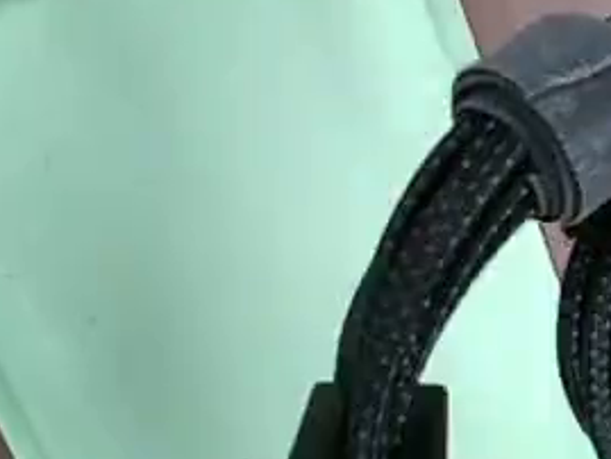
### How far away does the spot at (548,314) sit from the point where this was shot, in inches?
About 18.4 inches

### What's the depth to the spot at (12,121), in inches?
About 15.6 inches

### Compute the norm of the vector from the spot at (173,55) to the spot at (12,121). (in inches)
About 2.9 inches

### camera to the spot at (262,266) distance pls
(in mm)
About 430 millimetres

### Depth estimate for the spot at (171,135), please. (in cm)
About 41.1 centimetres

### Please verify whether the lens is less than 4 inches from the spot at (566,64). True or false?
False

